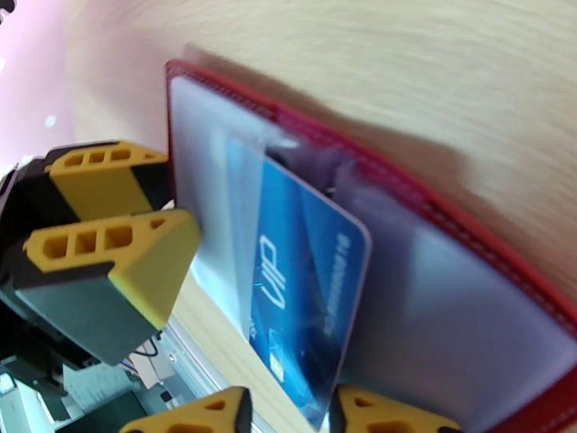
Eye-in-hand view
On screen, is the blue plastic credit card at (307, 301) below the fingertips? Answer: No.
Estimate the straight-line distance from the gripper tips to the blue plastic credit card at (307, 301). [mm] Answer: 34mm.
